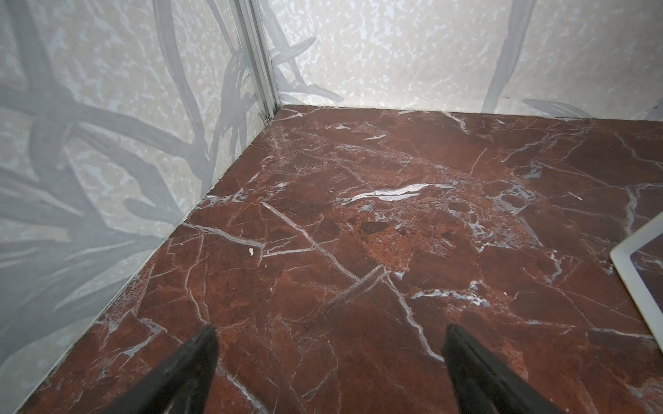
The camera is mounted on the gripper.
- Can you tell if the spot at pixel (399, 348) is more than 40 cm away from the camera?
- No
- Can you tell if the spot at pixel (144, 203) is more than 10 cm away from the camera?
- Yes
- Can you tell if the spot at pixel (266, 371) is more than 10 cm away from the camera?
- Yes
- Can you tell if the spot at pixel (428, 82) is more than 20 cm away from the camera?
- Yes
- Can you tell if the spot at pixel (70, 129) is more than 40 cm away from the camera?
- No
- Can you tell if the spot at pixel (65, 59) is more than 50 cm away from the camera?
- No
